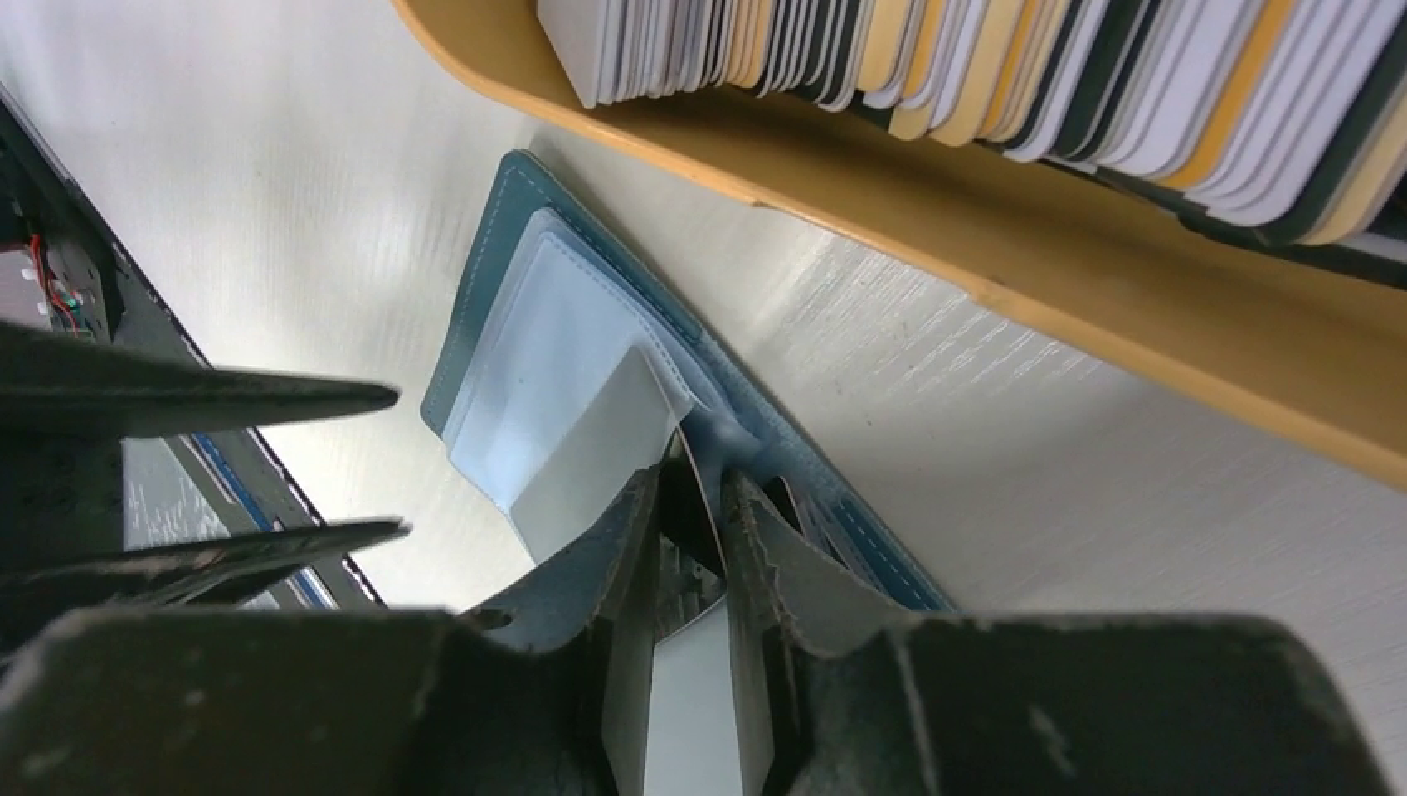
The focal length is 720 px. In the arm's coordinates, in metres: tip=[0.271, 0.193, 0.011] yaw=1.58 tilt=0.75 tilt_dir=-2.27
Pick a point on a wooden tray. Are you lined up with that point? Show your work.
Wooden tray: at (1268, 335)
Spot straight below the gripper: (692, 481)
Gap right in the picture ≈ 0.084 m
Gap up in the picture ≈ 0.055 m
Picture right, in the arm's axes = (cos(yaw), sin(yaw)) = (cos(1.58), sin(1.58)) = (-0.009, 1.000)
Picture up, in the arm's axes = (-sin(yaw), cos(yaw)) = (-1.000, -0.009)
Move = gap right × picture right + gap up × picture up = 0.084 × (-0.009, 1.000) + 0.055 × (-1.000, -0.009) = (-0.056, 0.084) m
Target = tip + move = (0.271, 0.193) + (-0.056, 0.084) = (0.215, 0.277) m
Length of the move = √((-0.056)² + 0.084²) = 0.101 m
Lined up (within 0.02 m)? 0.101 ≥ 0.02, so no
